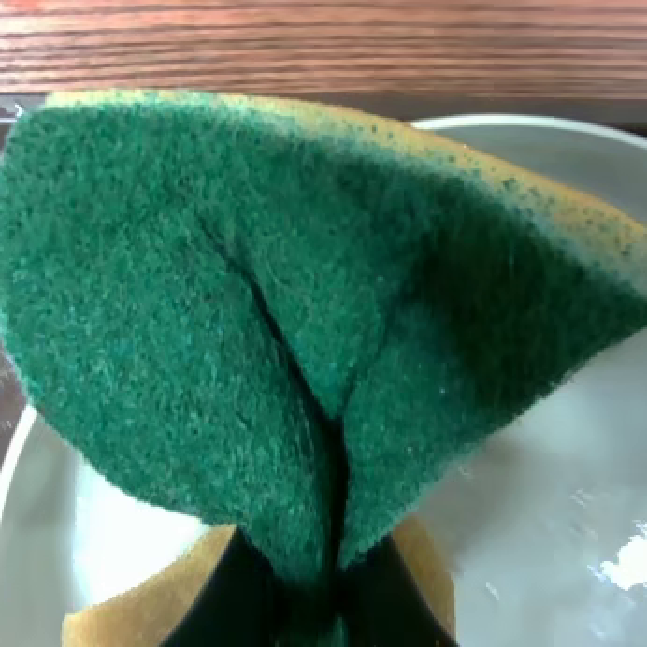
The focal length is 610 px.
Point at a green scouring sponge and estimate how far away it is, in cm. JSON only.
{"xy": [307, 290], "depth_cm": 7.2}
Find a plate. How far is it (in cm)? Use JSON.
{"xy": [623, 537], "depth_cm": 14.7}
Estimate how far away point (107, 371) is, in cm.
7.7
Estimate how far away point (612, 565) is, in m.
0.148
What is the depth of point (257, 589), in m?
0.066
